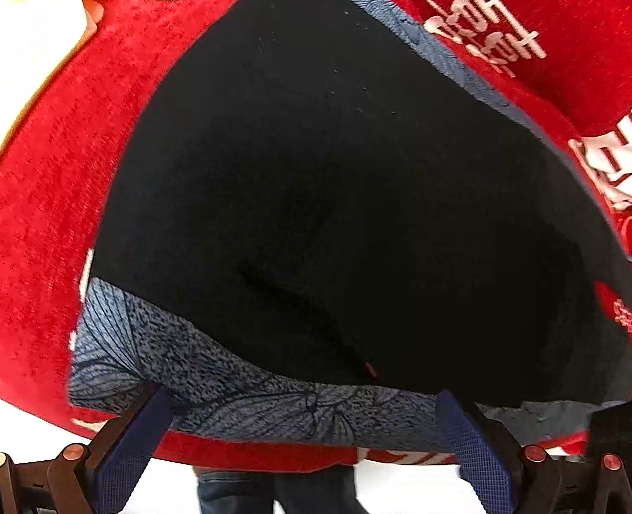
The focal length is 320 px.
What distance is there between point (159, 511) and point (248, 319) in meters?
0.661

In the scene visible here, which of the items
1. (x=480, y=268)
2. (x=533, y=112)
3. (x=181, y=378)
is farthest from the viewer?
(x=533, y=112)

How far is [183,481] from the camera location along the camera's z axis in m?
0.474

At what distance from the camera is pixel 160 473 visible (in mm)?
459

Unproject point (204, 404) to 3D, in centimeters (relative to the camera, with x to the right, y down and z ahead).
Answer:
(-4.3, 5.6, 10.6)

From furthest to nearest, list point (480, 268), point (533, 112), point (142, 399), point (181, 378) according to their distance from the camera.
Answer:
point (533, 112), point (480, 268), point (181, 378), point (142, 399)

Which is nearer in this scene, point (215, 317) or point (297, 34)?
point (215, 317)

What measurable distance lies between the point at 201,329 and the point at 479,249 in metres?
0.165

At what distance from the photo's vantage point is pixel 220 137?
0.121 m

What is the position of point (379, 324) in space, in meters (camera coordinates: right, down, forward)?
(0.029, 0.030, 0.140)

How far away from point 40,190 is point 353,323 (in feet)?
0.530

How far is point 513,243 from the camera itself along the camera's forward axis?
194mm

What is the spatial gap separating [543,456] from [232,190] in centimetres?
14.3

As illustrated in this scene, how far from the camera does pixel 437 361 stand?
15.2 centimetres

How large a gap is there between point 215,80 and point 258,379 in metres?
0.133

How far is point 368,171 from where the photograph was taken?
154 mm

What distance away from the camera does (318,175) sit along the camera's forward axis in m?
0.138

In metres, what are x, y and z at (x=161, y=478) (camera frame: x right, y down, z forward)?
(-0.308, 0.433, 0.458)

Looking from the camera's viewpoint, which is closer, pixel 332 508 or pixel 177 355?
pixel 177 355

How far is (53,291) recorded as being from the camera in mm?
107

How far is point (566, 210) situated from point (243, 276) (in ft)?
0.971

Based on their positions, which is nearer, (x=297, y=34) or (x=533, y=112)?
(x=297, y=34)

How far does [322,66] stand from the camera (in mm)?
159
